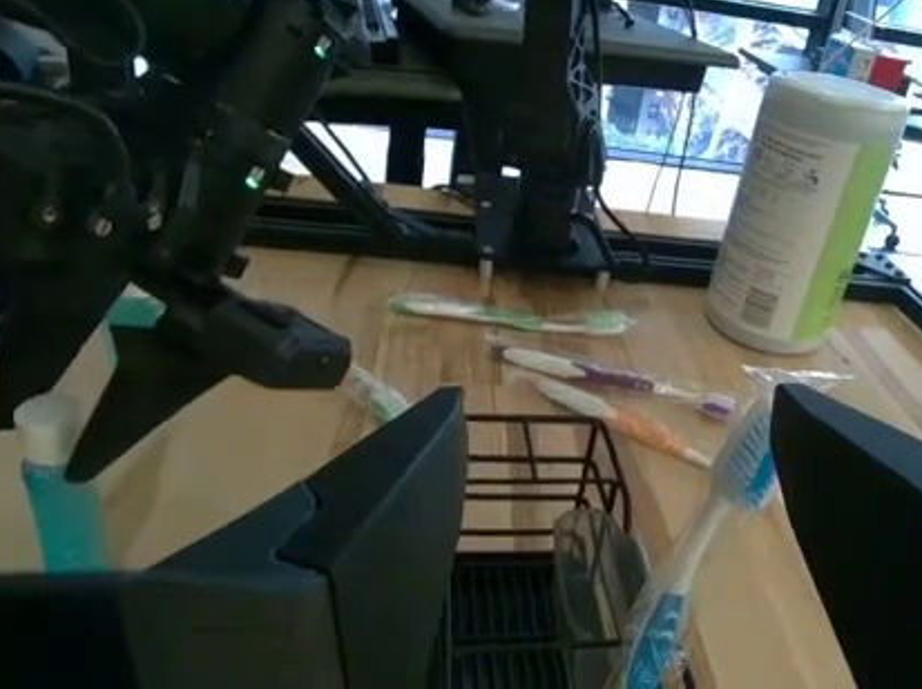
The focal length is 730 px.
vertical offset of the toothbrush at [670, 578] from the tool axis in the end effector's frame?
4 inches down.

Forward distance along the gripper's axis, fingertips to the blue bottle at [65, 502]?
6 inches.

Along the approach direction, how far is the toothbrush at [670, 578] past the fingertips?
3 inches.

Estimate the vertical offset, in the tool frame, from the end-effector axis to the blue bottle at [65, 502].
5 inches down.

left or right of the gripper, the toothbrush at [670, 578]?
Right.

